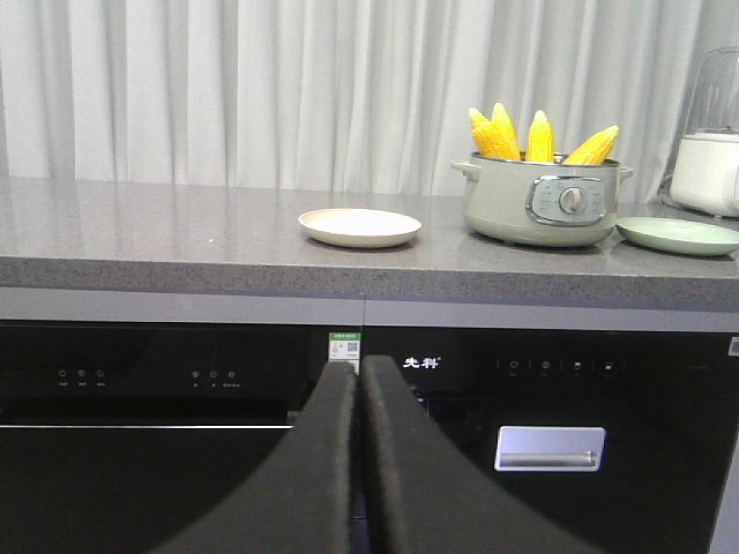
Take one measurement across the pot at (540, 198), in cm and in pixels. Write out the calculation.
Actual size ≈ 12.4 cm
Opposite edges: (539, 244), (541, 162)
Size in the image = sqrt((541 - 539)^2 + (244 - 162)^2) = 82 px
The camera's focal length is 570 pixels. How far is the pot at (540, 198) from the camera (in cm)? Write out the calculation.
Distance from the camera = focal length * actual size / size in the image = 570 * 12.4 / 82 = 86.2 cm
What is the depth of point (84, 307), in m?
0.748
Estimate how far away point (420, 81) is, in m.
1.294
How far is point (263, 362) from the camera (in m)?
0.793
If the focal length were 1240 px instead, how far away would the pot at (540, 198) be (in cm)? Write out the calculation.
Distance from the camera = focal length * actual size / size in the image = 1240 * 12.4 / 82 = 187.5 cm
